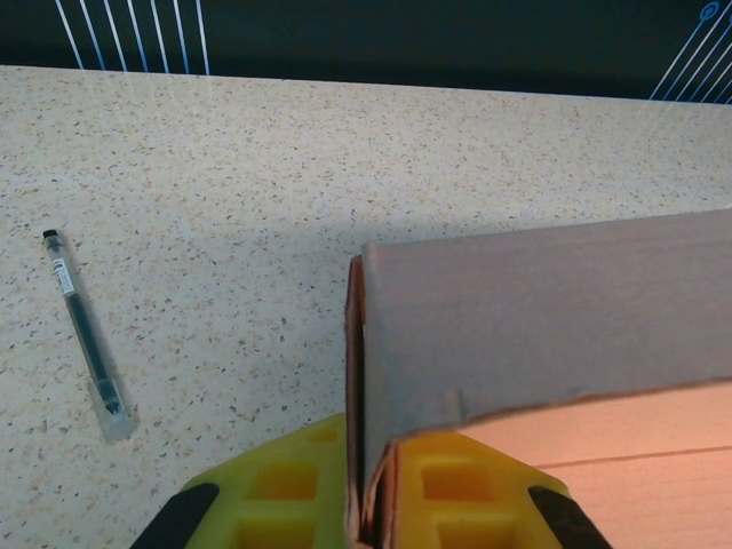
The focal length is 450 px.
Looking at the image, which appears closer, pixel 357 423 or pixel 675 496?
pixel 357 423

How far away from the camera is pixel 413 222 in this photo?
0.326 meters

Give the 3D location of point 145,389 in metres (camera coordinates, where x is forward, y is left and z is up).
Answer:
(0.225, 0.112, -0.059)

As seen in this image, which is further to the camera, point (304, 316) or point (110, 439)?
point (304, 316)

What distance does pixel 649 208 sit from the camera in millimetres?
376

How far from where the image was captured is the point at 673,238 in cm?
7.2

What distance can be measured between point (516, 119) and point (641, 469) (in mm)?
367

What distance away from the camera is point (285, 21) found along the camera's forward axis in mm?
402

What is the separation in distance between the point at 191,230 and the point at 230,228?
0.98 inches

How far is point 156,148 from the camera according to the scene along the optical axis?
1.106 feet

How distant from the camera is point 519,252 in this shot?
7.0 cm

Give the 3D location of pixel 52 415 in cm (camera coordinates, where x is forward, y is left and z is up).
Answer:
(21.2, 15.1, -6.8)

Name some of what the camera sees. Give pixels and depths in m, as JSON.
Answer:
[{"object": "speckled beige stone-look tabletop", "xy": [230, 172], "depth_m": 0.333}]

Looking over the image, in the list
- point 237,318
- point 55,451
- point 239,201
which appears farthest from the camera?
point 239,201

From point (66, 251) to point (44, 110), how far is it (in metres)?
0.155

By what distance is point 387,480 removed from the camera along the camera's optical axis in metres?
0.063

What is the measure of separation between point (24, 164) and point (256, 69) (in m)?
0.219

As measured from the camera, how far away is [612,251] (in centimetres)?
7.0
